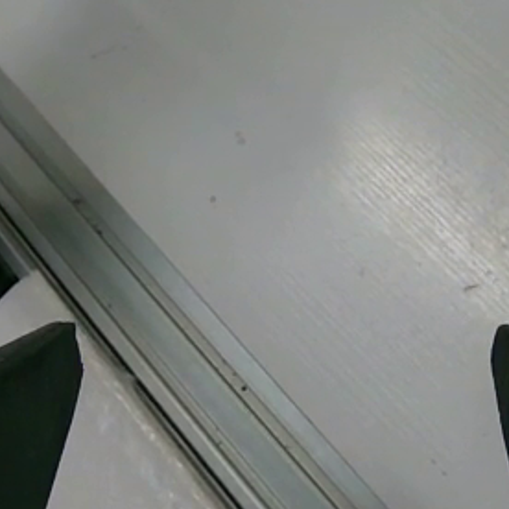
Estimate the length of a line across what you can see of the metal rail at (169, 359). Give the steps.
True size ~ 6.3 cm
Endpoints: (139, 386), (217, 318)
Size in pixels = sqrt((217 - 139)**2 + (386 - 318)**2) = 103 px
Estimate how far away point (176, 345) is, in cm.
42.5
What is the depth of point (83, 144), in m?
0.476
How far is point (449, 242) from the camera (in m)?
0.377
